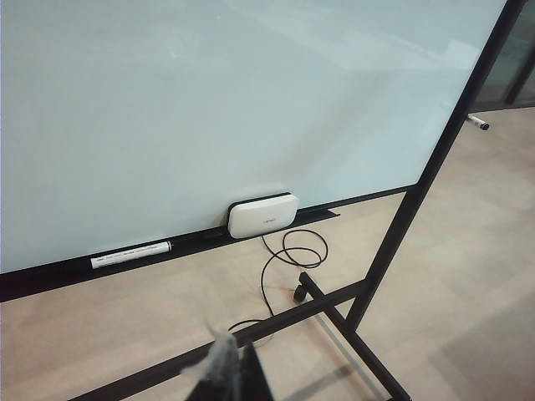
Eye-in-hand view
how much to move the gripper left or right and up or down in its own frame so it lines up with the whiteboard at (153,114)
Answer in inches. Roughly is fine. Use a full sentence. The alignment correction needed for the whiteboard at (153,114) in the gripper's own frame is 6in to the left and 2in down.
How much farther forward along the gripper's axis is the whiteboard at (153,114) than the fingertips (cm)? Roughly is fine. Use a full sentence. Moving straight along its axis, the tool tip reaches the level of the whiteboard at (153,114) after 38cm.
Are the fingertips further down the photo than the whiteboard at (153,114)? Yes.
